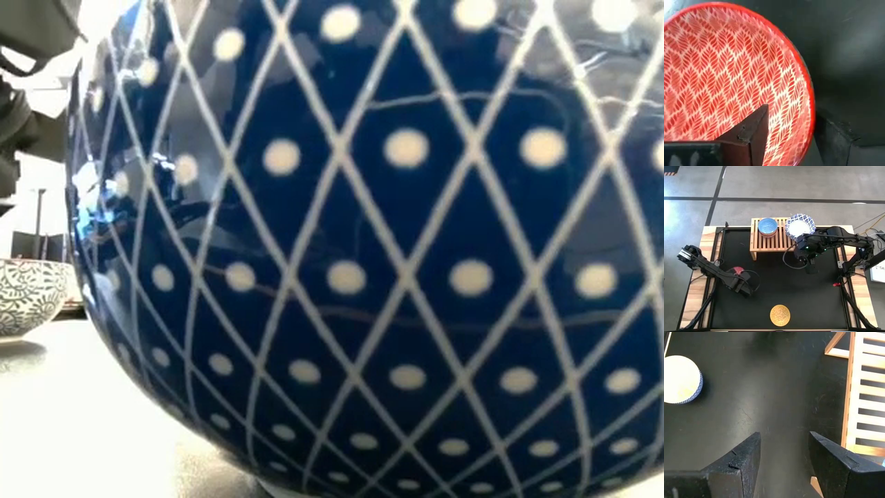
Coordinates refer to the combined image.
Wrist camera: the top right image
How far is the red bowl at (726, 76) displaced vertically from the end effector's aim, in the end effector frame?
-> 0.7 in up.
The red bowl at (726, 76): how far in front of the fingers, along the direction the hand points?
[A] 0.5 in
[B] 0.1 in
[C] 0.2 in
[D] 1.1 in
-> D
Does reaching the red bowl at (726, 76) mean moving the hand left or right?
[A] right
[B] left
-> B
